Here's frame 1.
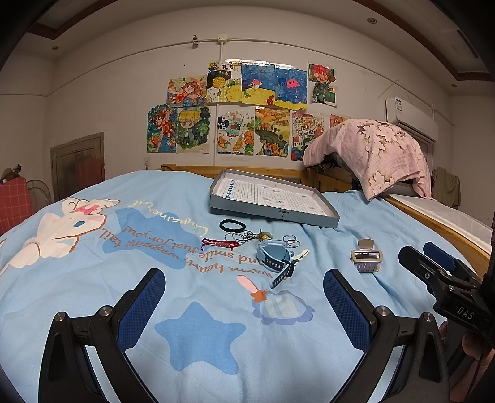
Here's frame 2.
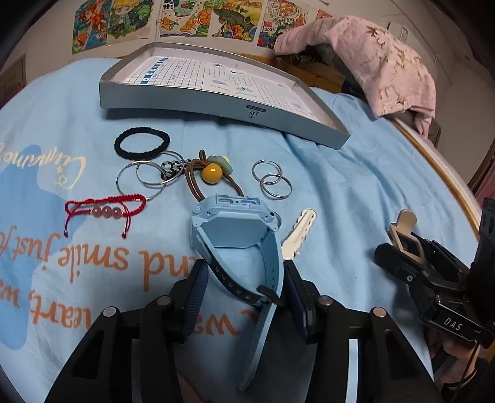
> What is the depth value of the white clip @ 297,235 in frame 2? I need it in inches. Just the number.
5.3
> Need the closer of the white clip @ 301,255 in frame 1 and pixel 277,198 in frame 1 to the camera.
white clip @ 301,255 in frame 1
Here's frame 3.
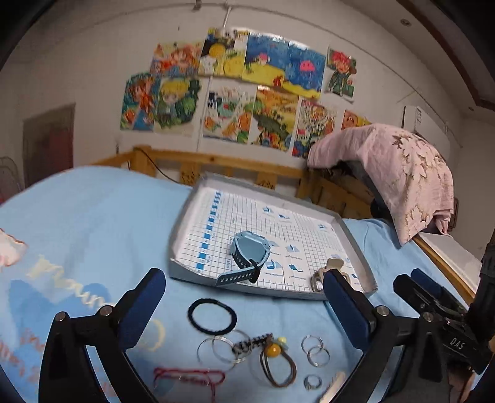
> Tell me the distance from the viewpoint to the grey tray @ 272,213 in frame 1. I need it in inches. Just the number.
18.1
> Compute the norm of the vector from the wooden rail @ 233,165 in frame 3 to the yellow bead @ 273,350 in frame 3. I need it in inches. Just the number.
38.7
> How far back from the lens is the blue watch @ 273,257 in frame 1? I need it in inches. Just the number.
11.8
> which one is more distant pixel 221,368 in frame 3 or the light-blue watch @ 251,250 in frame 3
light-blue watch @ 251,250 in frame 3
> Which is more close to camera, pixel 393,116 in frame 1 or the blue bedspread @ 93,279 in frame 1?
blue bedspread @ 93,279 in frame 1
